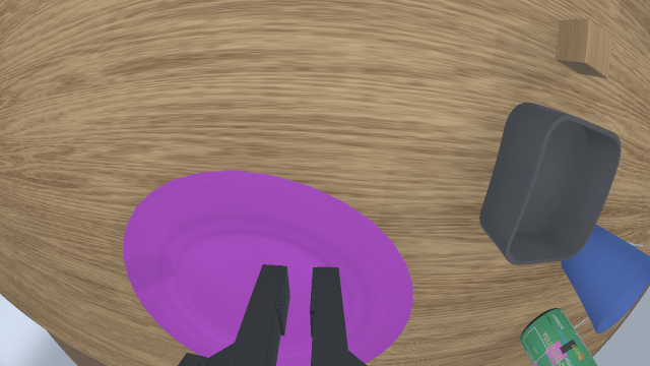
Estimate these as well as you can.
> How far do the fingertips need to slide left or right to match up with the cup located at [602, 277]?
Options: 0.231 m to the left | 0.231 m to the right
0.231 m to the right
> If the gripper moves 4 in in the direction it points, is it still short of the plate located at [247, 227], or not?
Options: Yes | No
No
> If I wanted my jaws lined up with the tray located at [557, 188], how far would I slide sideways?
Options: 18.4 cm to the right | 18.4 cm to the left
18.4 cm to the right
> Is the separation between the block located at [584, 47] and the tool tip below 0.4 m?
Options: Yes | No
Yes
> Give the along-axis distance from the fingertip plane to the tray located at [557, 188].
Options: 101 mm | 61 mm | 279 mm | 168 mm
61 mm
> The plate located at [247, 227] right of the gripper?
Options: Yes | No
No
